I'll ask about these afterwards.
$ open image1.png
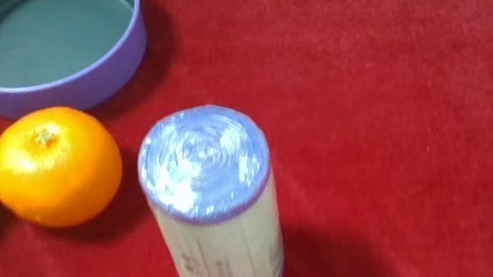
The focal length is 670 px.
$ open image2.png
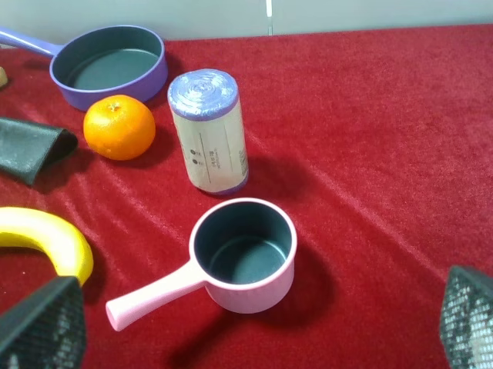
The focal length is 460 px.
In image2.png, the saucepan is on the left.
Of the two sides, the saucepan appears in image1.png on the left.
